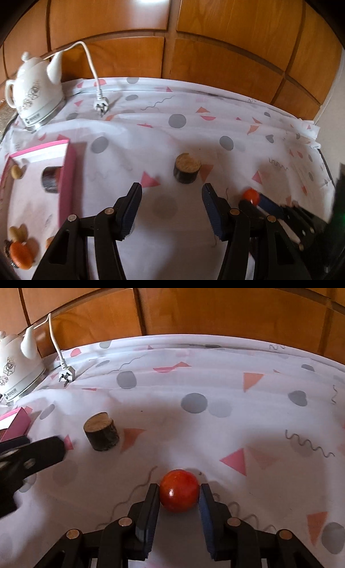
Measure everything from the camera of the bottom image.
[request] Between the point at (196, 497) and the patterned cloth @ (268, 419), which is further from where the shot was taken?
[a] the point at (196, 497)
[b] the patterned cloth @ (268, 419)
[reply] [b]
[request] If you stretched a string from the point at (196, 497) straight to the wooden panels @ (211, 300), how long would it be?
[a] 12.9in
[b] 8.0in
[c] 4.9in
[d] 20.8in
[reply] [a]
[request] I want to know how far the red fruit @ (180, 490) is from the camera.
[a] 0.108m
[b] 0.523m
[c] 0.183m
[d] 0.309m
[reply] [a]
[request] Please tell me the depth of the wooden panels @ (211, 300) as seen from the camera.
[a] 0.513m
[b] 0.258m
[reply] [b]
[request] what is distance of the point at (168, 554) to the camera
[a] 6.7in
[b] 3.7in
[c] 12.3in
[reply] [b]
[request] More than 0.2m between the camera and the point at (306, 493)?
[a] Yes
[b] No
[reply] [b]
